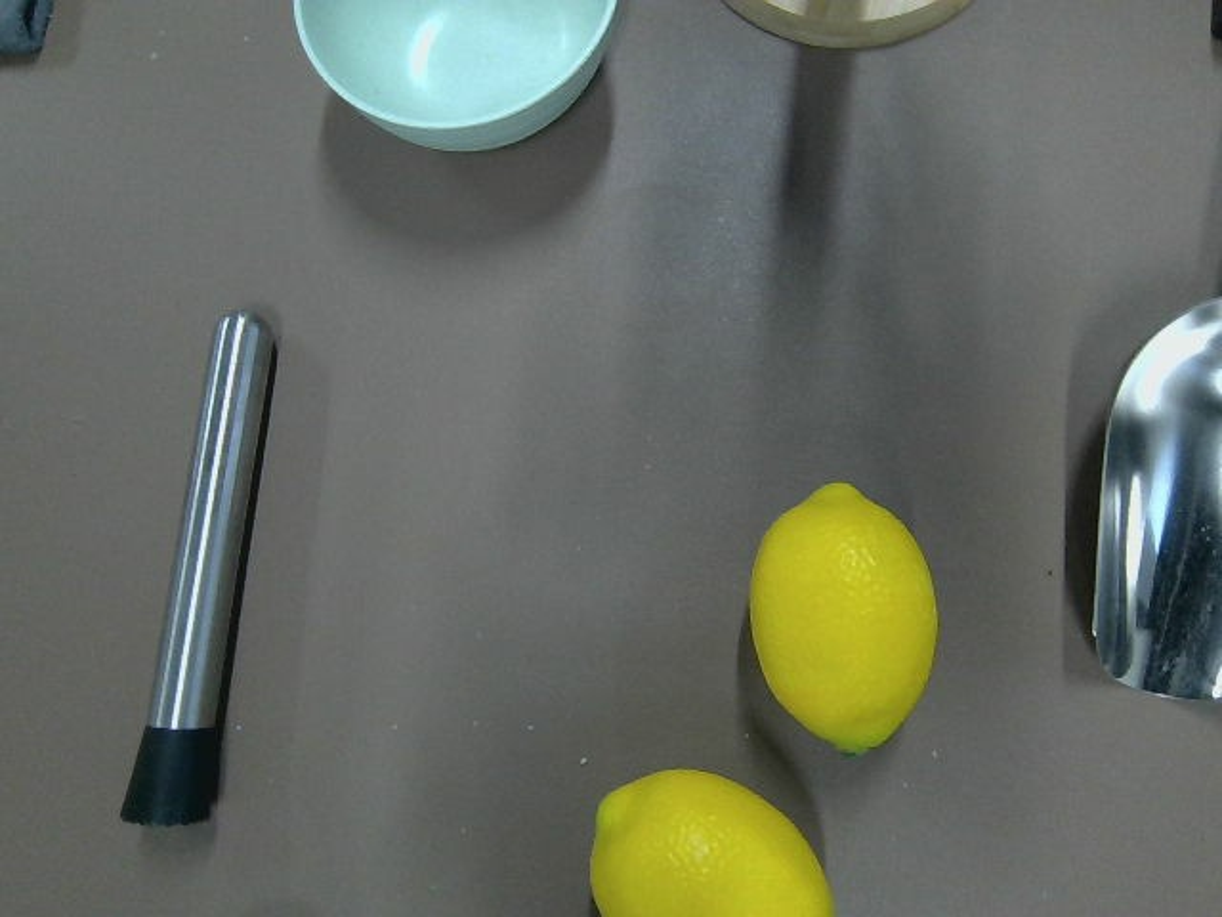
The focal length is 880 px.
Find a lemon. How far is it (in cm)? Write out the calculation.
Position in the image: (690, 845)
Edge pixels: (594, 843), (806, 843)
Apparent size = 806 - 594 = 212 px
Actual size ≈ 7.1 cm
Depth = focal length × actual size / apparent size = 880 × 7.1 / 212 = 29.5 cm
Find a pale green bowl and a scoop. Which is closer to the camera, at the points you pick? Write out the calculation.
Pale green bowl: pixel (455, 75), depth ≈ 40.6 cm
Scoop: pixel (1159, 501), depth ≈ 33.3 cm
Compare the depths: 33.3 < 40.6
Answer: scoop
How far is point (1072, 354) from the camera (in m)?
0.361
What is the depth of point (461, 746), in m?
0.353
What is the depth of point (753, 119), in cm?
39.4
